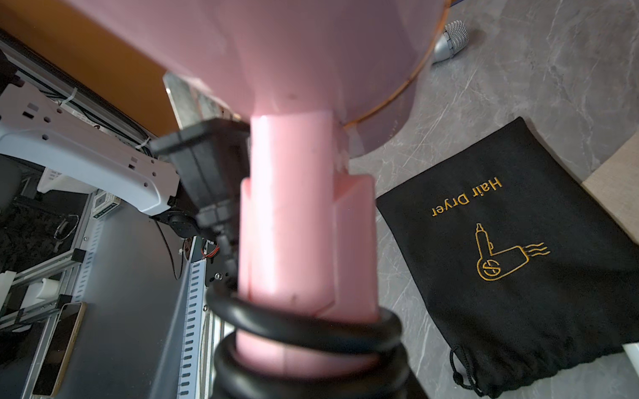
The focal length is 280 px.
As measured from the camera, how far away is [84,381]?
0.556 m

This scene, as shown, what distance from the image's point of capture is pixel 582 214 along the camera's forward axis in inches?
11.87

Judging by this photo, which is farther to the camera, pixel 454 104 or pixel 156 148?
pixel 454 104

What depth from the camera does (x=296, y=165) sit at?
0.200ft

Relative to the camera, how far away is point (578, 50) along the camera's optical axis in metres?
0.381

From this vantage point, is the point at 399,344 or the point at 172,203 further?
the point at 172,203

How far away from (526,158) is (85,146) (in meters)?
0.525

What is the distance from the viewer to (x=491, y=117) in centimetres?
39.9

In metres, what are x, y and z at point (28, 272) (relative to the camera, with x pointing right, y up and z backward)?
(-0.790, -0.185, -0.777)

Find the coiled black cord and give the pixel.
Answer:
(308,332)

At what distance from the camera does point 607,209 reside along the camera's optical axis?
0.302 meters

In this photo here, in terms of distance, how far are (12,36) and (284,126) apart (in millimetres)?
788

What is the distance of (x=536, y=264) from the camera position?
0.306 meters

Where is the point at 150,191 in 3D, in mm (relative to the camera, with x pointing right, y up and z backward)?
(-230, 11, -385)

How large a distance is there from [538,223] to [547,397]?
158 mm

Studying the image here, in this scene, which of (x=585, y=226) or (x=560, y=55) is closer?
(x=585, y=226)

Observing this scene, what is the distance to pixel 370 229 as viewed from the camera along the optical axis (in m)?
0.066

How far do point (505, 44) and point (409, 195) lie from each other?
27.6 centimetres
